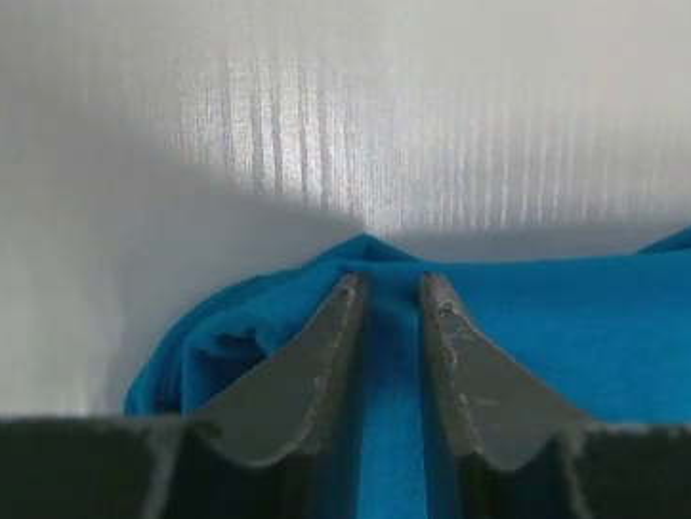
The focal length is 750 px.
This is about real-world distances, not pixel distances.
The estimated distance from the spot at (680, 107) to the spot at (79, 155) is 5.5 in.
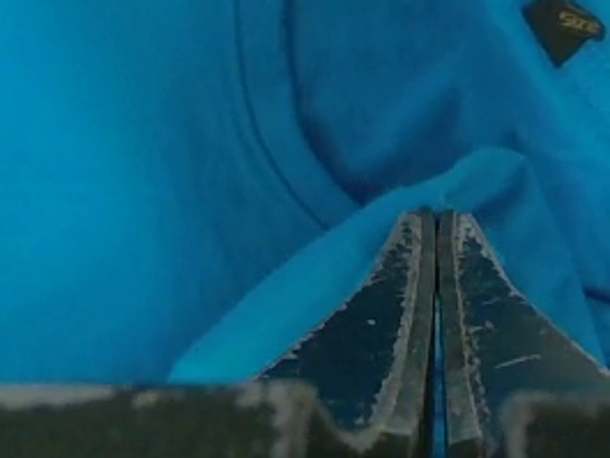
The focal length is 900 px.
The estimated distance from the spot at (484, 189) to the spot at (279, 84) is 2.7 in.
